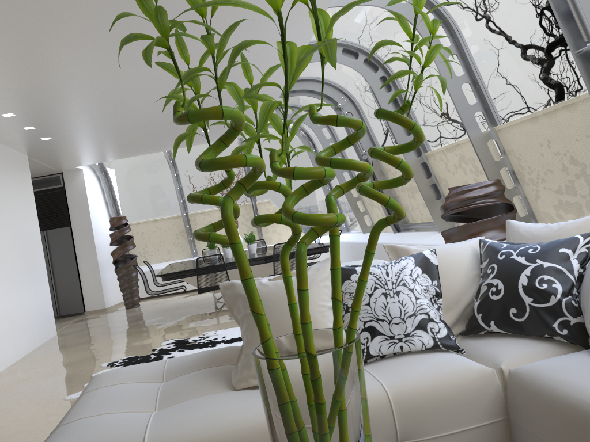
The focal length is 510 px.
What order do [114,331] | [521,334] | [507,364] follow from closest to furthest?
1. [507,364]
2. [521,334]
3. [114,331]

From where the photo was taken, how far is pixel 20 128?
6479mm

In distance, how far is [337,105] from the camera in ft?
25.3

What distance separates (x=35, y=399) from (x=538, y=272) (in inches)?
165

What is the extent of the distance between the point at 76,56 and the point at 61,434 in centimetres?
349

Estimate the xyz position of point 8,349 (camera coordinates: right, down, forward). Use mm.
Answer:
(-3487, 1566, 6216)

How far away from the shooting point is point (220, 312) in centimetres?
765

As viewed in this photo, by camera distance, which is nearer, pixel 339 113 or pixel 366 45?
pixel 366 45

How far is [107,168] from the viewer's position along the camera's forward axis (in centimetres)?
1106

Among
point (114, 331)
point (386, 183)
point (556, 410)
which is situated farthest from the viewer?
point (114, 331)

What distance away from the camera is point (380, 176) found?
7819 mm

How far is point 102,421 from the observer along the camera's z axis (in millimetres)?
2061

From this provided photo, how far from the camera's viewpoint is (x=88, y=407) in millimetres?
2296

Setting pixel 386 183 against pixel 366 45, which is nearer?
pixel 386 183

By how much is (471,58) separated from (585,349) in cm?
342

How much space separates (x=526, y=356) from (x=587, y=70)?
7.21ft

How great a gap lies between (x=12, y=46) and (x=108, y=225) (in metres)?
7.33

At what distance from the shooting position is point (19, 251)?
23.5 ft

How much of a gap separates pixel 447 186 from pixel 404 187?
3.95ft

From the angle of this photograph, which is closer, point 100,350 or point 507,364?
point 507,364

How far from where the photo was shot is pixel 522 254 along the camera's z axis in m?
2.36

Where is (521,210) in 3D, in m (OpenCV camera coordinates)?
(2.24, -0.10, 5.04)

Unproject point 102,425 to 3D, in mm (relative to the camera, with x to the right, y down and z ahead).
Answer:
(-759, 807, 2019)
